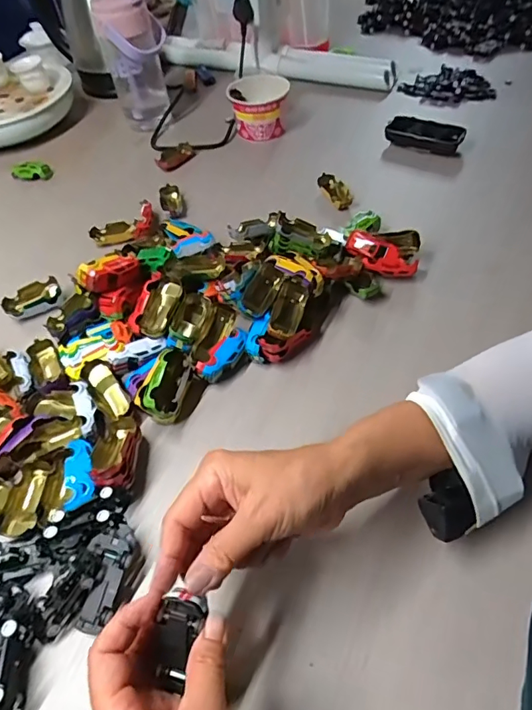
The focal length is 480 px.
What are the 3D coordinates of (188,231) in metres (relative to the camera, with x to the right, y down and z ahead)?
(-0.097, -0.153, 0.604)

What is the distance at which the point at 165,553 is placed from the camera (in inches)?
11.74

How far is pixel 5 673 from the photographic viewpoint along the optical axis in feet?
1.050

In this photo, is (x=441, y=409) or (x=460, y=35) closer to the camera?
(x=441, y=409)

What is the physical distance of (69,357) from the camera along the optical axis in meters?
0.487

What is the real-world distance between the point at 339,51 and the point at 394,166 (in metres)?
0.293

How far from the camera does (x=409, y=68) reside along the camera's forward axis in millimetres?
772

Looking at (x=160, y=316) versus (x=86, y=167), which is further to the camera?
(x=86, y=167)

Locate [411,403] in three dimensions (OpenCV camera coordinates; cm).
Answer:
(10.5, 3.5, 34.5)

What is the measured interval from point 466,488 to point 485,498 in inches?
0.73

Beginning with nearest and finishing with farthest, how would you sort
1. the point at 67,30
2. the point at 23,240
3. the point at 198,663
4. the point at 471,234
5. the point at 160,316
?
the point at 198,663 → the point at 160,316 → the point at 23,240 → the point at 471,234 → the point at 67,30

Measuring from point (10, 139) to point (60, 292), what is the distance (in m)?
0.421

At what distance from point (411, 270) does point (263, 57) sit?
1.819ft

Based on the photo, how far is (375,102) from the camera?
76.8 cm

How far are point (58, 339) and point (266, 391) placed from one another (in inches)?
9.16

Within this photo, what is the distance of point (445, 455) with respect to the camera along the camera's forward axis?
330 mm

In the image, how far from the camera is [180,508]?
11.98 inches

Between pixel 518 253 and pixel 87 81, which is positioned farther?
pixel 87 81

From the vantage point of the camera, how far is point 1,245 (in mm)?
681

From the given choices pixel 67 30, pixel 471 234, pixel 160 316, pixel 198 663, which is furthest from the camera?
pixel 67 30

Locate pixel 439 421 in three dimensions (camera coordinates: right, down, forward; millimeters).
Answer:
(120, 46, 332)

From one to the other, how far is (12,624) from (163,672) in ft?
0.376

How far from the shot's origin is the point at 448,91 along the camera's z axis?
0.710m
